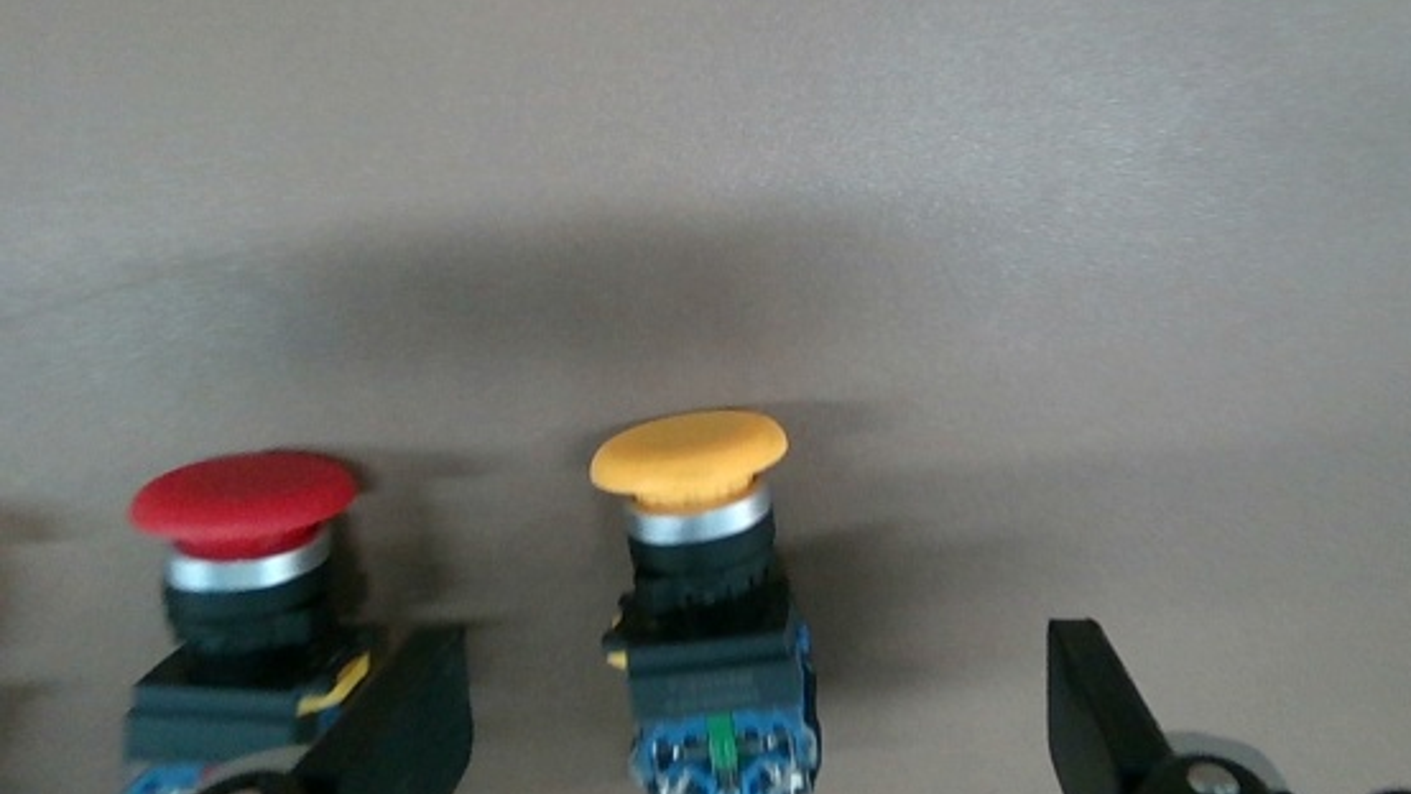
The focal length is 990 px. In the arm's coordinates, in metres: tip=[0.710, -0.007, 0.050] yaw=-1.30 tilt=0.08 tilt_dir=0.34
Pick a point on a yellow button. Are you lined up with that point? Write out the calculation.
Yellow button: at (708, 624)
Going straight down, the gripper lands at: (769, 568)
Error right in the picture ≈ -0.012 m
Error up in the picture ≈ -0.009 m
Picture right, in the arm's axes = (cos(yaw), sin(yaw)) = (cos(-1.30), sin(-1.30)) = (0.267, -0.964)
Picture up, in the arm's axes = (-sin(yaw), cos(yaw)) = (0.964, 0.267)
Move = error right * picture right + error up * picture up = -0.012 * (0.267, -0.964) + (-0.009) * (0.964, 0.267) = (-0.012, 0.009) m
Target = tip + move = (0.710, -0.007) + (-0.012, 0.009) = (0.698, 0.002) m
Distance to move = sqrt((-0.012)^2 + 0.009^2) = 0.015 m
Lined up (within 0.02 m)? 0.015 < 0.02, so yes
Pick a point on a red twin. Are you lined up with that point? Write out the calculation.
Red twin: at (238, 598)
Going straight down, the gripper lands at: (769, 568)
Error right in the picture ≈ -0.103 m
Error up in the picture ≈ -0.001 m
Picture right, in the arm's axes = (cos(yaw), sin(yaw)) = (cos(-1.30), sin(-1.30)) = (0.267, -0.964)
Picture up, in the arm's axes = (-sin(yaw), cos(yaw)) = (0.964, 0.267)
Move = error right * picture right + error up * picture up = -0.103 * (0.267, -0.964) + (-0.001) * (0.964, 0.267) = (-0.028, 0.099) m
Target = tip + move = (0.710, -0.007) + (-0.028, 0.099) = (0.682, 0.092) m
Distance to move = sqrt((-0.028)^2 + 0.099^2) = 0.103 m
Lined up (within 0.02 m)? 0.103 >= 0.02, so no
